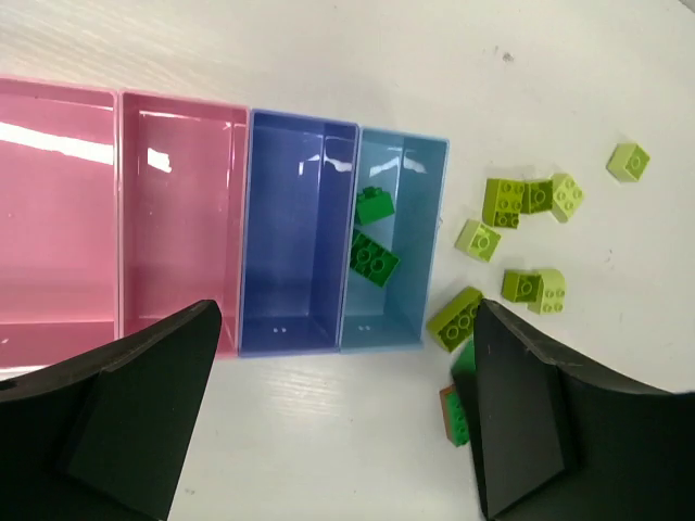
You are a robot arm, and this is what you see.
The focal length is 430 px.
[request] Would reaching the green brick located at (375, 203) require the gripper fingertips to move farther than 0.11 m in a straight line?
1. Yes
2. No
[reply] 1.
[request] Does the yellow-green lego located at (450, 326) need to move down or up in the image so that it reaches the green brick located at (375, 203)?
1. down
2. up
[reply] 2.
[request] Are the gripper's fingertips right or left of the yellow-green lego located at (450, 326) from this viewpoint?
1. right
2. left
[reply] 2.
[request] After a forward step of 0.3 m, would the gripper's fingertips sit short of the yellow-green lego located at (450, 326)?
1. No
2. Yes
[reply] 1.
